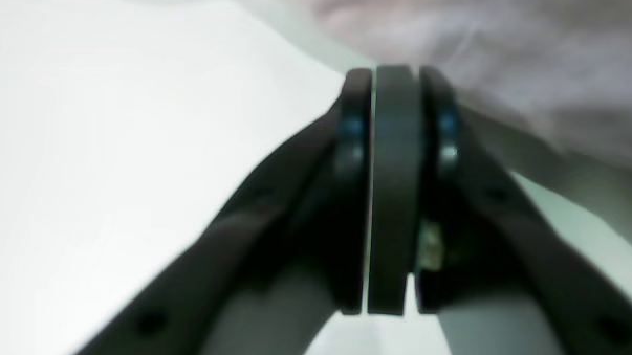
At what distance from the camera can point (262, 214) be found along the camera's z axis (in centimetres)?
8.3

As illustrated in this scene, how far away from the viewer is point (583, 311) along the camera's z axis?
6.2 centimetres

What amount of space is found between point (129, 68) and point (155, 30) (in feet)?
0.04

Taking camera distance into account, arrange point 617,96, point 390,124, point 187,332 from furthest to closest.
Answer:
1. point 617,96
2. point 390,124
3. point 187,332

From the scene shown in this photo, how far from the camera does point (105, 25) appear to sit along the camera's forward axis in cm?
17.4

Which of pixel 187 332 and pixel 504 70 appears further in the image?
pixel 504 70

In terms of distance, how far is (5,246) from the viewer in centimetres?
18.2

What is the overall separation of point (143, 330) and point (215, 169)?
0.370 feet

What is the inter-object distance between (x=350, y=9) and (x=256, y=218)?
104 mm

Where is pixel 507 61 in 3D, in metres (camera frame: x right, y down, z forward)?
(0.057, -0.034, 0.161)

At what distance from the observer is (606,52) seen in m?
0.16

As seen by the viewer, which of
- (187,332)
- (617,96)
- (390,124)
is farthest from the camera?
(617,96)

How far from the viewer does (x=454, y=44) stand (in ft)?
0.54

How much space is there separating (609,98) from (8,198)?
0.585 feet

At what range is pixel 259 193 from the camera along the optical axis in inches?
3.47

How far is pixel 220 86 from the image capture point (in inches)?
6.84

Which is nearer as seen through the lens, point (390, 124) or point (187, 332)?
point (187, 332)

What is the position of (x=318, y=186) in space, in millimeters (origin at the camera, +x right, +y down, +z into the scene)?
(1, 1, 90)

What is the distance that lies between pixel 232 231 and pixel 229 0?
4.34 inches

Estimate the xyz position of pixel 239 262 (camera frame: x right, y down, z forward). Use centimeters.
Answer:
(-0.9, 1.0, 7.4)

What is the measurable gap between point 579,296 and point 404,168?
0.04 metres

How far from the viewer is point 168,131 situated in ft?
0.58

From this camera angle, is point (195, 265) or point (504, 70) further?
point (504, 70)
